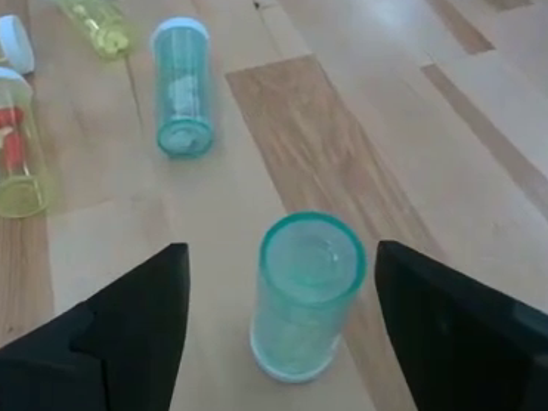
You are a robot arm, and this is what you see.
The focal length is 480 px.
1. Bucketing x into two bins where bin 0 is the right half, which does the white cap seen at (12, 34) fall in, column 1 or column 0?
(A) column 1
(B) column 0
A
2. If the camera were focused on the pale teal bottle seen at (310, 274), would switching to the white cap seen at (12, 34) mean focusing nearer?
(A) no
(B) yes
A
3. If you guide a person facing the camera toward the white cap seen at (12, 34) by clock directions, with 12 straight ahead, is it closer to 3 o'clock or 9 o'clock?
(A) 3 o'clock
(B) 9 o'clock
A
